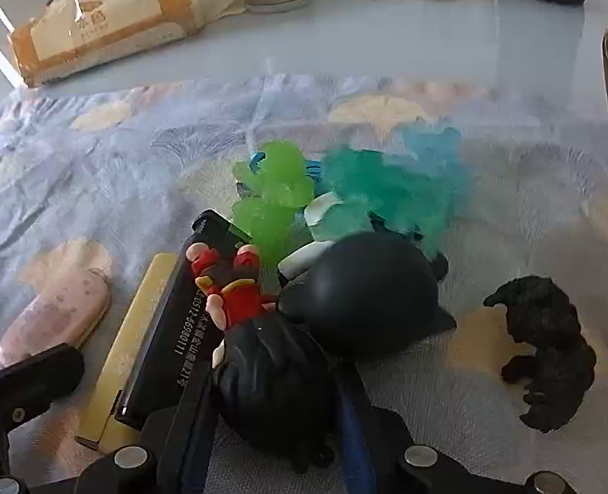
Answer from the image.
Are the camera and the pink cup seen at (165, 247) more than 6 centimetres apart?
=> I don't see a pink cup.
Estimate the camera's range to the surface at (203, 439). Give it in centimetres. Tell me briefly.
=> Looks like 8.8 centimetres.
